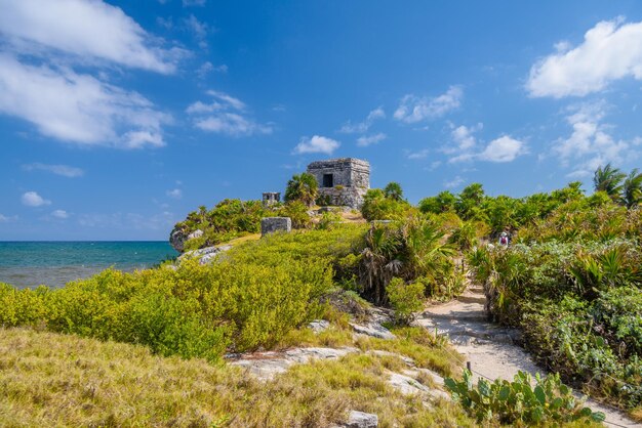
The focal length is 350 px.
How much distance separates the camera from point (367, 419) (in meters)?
3.61

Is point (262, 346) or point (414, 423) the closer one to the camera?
point (414, 423)

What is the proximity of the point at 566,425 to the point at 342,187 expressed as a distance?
40148 millimetres

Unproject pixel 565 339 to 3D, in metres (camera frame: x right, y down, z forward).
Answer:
(4.74, 2.44, 6.77)

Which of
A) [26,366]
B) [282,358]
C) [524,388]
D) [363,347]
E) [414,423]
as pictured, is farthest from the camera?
[363,347]

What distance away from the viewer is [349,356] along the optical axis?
19.5ft

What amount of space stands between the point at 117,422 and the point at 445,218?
19.4 meters

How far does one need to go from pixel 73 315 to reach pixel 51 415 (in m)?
2.93

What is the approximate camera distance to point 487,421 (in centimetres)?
421

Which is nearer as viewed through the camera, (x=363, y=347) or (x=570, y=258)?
(x=363, y=347)

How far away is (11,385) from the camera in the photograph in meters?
2.68

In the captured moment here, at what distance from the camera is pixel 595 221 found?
12672 mm

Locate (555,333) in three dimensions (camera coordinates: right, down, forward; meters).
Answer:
(4.78, 2.44, 7.12)

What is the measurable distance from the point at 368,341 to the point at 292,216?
21856mm

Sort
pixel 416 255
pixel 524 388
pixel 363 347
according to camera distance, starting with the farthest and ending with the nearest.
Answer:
pixel 416 255
pixel 363 347
pixel 524 388

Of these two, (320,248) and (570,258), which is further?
(320,248)

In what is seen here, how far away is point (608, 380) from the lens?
233 inches

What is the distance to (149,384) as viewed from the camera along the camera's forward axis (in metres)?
3.20

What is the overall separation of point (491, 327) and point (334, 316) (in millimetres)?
4246

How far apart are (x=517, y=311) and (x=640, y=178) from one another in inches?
1606

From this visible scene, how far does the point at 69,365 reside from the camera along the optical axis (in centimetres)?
335

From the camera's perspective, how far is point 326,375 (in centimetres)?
484

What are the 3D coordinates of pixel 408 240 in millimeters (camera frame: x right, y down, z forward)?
(2870, 856, 11422)
